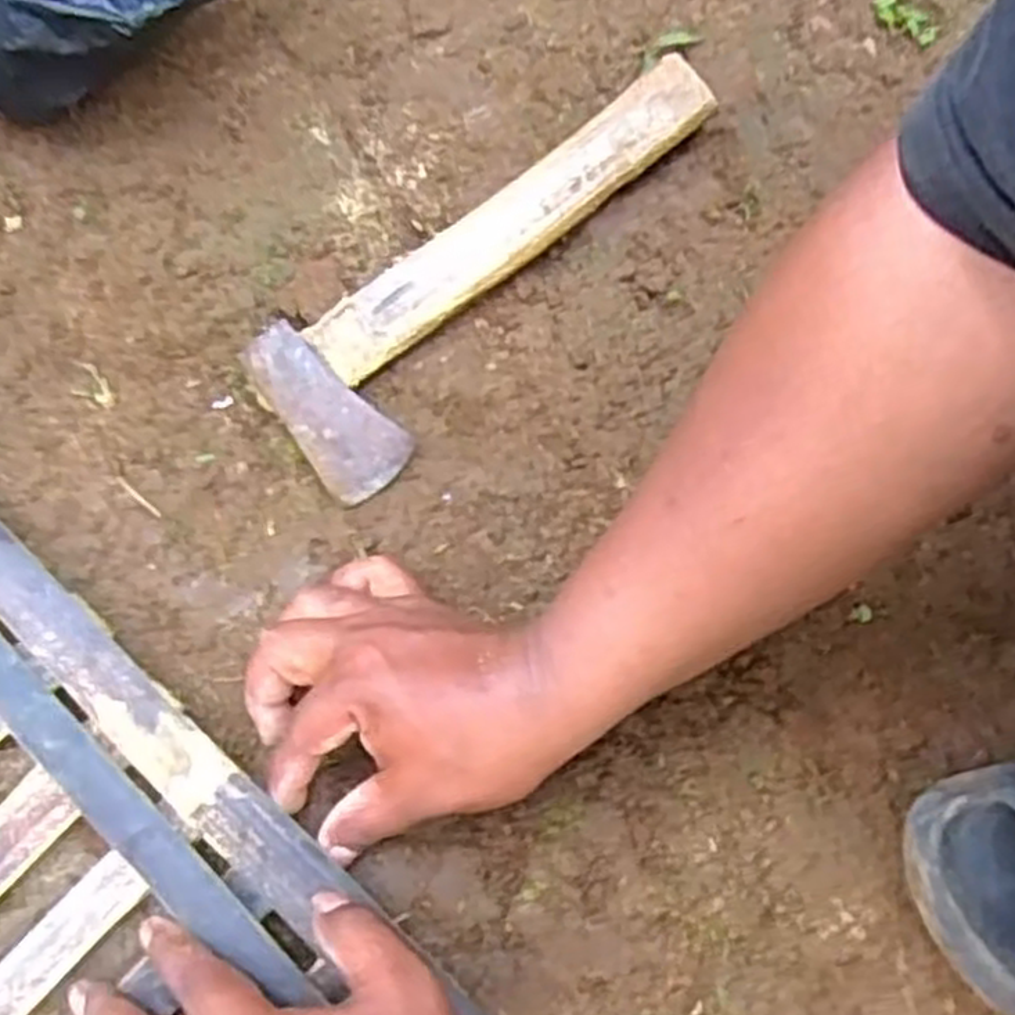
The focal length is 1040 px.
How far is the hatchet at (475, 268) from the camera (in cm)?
49.9
